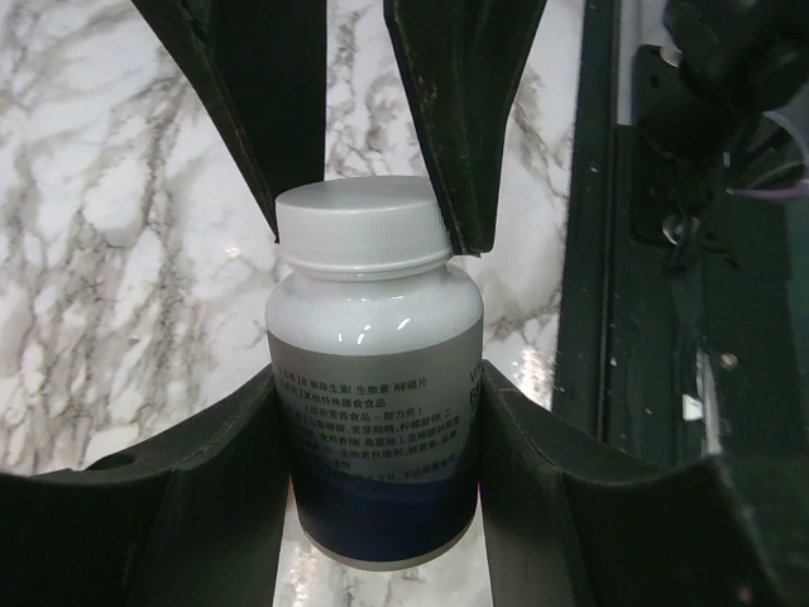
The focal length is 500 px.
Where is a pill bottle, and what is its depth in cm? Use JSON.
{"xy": [374, 323], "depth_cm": 9.5}
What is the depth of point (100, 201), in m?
0.365
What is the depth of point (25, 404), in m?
0.306
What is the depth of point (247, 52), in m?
0.094
